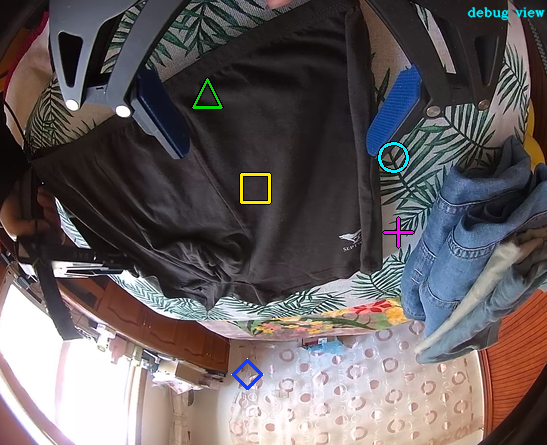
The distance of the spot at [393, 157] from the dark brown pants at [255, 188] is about 0.114 m.
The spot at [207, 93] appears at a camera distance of 0.112 m.
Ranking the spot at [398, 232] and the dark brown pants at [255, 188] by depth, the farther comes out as the spot at [398, 232].
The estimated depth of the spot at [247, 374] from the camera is 1.711 m.
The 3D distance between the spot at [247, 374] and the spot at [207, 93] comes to 2.260 m.
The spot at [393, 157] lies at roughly 0.145 m from the camera.
